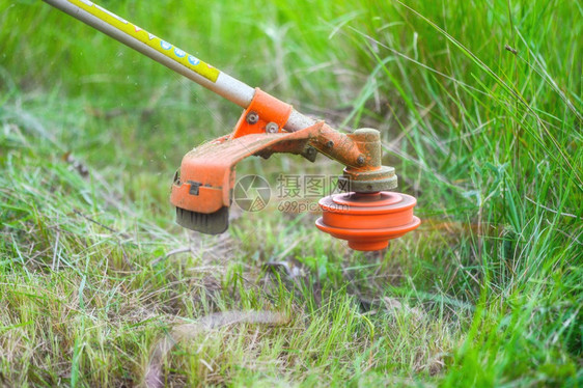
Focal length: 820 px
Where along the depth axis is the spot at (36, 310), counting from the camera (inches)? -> approx. 38.6 inches
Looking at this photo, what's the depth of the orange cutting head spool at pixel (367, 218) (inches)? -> approx. 39.4 inches
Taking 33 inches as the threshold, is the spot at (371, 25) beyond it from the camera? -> yep
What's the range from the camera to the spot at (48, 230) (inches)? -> approx. 44.7 inches
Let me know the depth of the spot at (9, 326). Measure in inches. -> approx. 37.2 inches
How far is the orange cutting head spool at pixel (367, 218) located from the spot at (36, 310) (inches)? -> approx. 16.3 inches
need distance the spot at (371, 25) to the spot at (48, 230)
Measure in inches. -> approx. 23.0 inches
